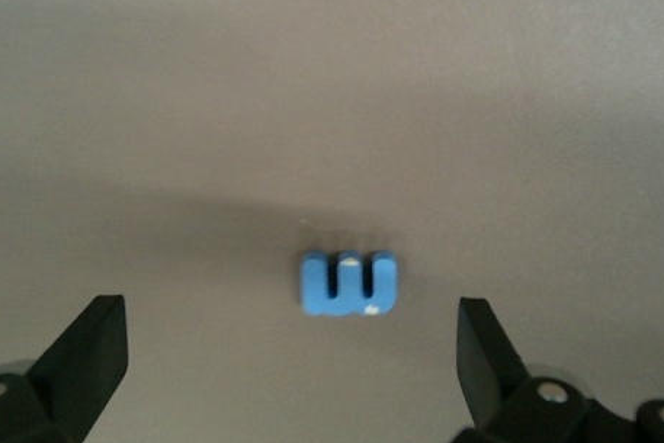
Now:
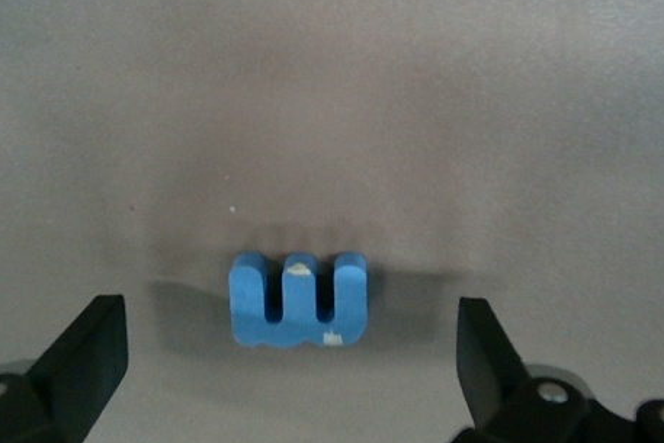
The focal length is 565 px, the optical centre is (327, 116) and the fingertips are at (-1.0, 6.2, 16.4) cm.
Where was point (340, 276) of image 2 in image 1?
[377, 267]
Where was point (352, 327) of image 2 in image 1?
[385, 302]
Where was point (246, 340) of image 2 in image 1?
[311, 310]
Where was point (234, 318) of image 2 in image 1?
[303, 295]
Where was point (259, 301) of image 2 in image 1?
[322, 283]
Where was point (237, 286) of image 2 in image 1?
[306, 273]
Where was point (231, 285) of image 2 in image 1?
[302, 272]
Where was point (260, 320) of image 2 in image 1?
[322, 296]
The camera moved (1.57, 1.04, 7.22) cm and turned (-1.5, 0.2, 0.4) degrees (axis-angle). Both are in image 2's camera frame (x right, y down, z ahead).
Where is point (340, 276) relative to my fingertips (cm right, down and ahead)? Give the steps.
Match in image 1: (377, 267)
Lens distortion: small
With the camera's turn undone = (377, 267) rotated by (1.5, -0.2, -0.4) degrees = (376, 251)
Shift in x = 376 - 340 = 36 px
Pixels from centre = 376 - 327 = 49 px
Depth = (focal length × move right - pixels from centre × move ahead) / shift = (565 × 1.57 - 49 × 7.22) / 36 = (887.05 - 353.78) / 36 = 533.27 / 36 = 14.8 cm
Right of the camera = (x - centre x) × depth / focal length = (340 - 327) × 14.8 / 565 = 0.3 cm
Down from the camera = (y - centre y) × depth / focal length = (276 - 116) × 14.8 / 565 = 4.2 cm
From the fingertips = (right, down, depth) - fingertips = (0.3, 4.2, 14.8) - (-1.0, 6.2, 16.4) = (1.3, -2.0, -1.6) cm
Between the fingers? no
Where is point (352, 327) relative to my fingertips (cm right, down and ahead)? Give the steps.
Match in image 1: (385, 302)
Lens distortion: small
With the camera's turn undone = (385, 302) rotated by (1.5, -0.2, -0.4) degrees = (384, 285)
Shift in y = 285 - 327 = -42 px
Pixels from centre = 285 - 116 = 169 px
Depth = (focal length × move down - pixels from centre × move ahead) / shift = (565 × 1.04 - 169 × 7.22) / (-42) = (587.6 - 1220.18) / (-42) = -632.58 / (-42) = 15.1 cm
Right of the camera = (x - centre x) × depth / focal length = (352 - 327) × 15.1 / 565 = 0.7 cm
Down from the camera = (y - centre y) × depth / focal length = (327 - 116) × 15.1 / 565 = 5.6 cm
From the fingertips = (right, down, depth) - fingertips = (0.7, 5.6, 15.1) - (-1.0, 6.2, 16.4) = (1.7, -0.6, -1.3) cm
Between the fingers? yes
